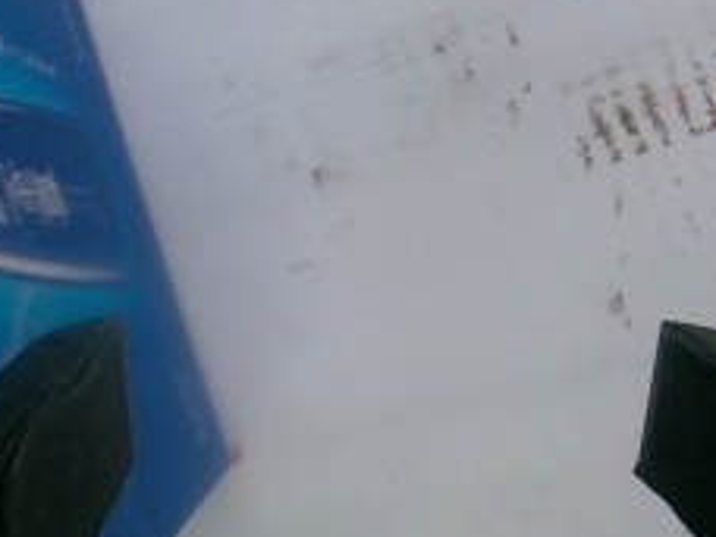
- Find the depth of point (x=365, y=526). A rough figure will do.
- roughly 32 cm
- Find the depth of point (x=460, y=526). A rough figure will do.
- roughly 32 cm
- Find the depth of the open blue carton @ (x=20, y=199). A rough figure will do.
- roughly 20 cm
- Find the depth of the white sheet @ (x=469, y=321). A rough figure will do.
- roughly 31 cm
- Find the depth of point (x=425, y=29). A rough figure will do.
- roughly 31 cm
